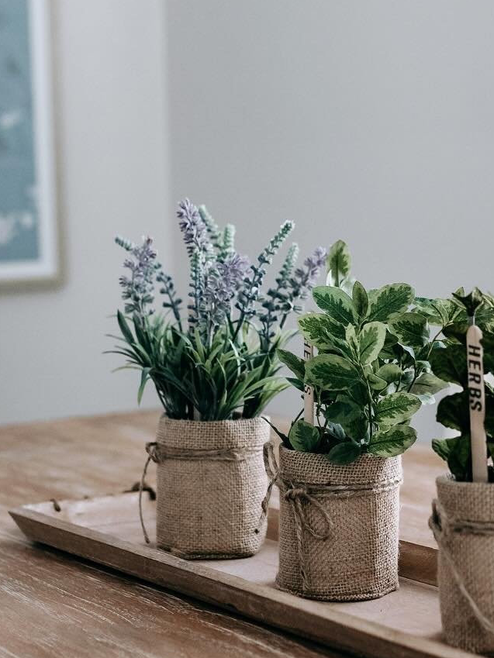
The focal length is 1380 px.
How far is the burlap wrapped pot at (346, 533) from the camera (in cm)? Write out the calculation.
Opposite edges: (321, 454), (321, 600)
Actual size ≈ 9.1 cm
Apparent size = 600 − 454 = 146 px
Distance = focal length × actual size ÷ apparent size = 1380 × 9.1 ÷ 146 = 86.0 cm
